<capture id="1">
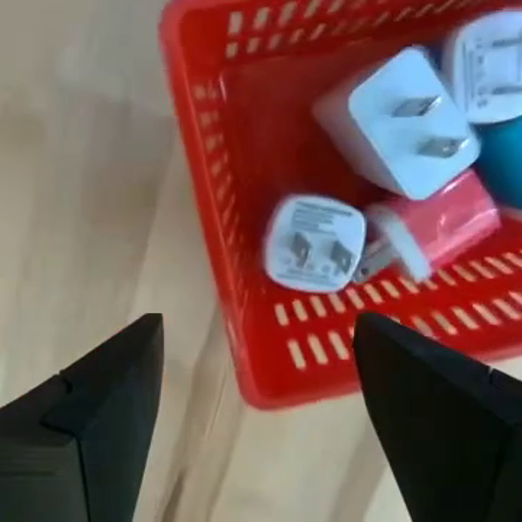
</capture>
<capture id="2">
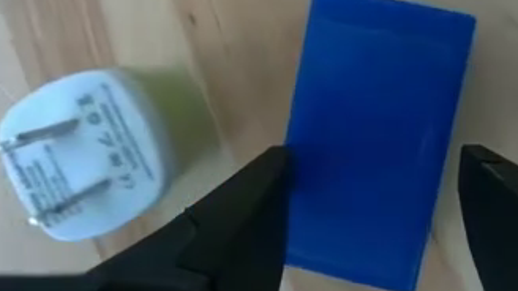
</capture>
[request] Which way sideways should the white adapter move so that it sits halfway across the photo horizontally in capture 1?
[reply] left
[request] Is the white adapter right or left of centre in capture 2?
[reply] left
